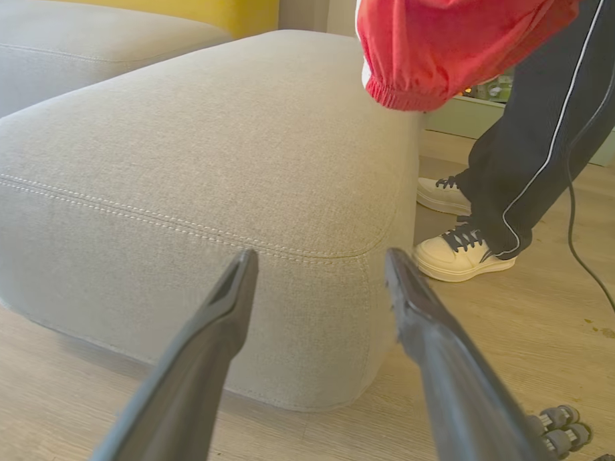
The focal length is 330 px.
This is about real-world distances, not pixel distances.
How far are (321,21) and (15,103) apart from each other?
1117 millimetres

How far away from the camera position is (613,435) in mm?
504

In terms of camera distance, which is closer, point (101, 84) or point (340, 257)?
point (340, 257)

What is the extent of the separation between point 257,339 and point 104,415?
0.34m

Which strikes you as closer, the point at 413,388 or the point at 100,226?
the point at 100,226

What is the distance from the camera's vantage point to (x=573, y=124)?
485 mm

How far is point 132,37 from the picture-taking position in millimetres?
796

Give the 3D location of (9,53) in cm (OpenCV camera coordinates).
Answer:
(-69.0, -41.0, 75.3)

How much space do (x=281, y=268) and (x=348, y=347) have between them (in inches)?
4.21

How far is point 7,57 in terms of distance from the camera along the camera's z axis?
75.7 centimetres

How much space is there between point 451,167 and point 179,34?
0.99 metres

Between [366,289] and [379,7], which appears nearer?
[379,7]

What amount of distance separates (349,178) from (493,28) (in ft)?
0.67

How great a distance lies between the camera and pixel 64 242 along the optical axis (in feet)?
1.13

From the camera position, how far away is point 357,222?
31.7 cm

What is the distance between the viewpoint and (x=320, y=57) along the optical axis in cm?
71.2

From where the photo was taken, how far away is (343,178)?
35.0 cm

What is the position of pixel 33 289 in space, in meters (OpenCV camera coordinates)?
(-0.332, 0.072, 0.411)

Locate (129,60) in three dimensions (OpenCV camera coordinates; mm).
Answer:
(-397, -380, 736)

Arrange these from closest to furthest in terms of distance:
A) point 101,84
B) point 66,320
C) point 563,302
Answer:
point 66,320 < point 101,84 < point 563,302

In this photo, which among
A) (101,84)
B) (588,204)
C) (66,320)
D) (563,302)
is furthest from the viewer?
(588,204)

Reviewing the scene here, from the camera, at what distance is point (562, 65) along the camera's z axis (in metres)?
0.47

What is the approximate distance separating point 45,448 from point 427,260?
29.43 inches
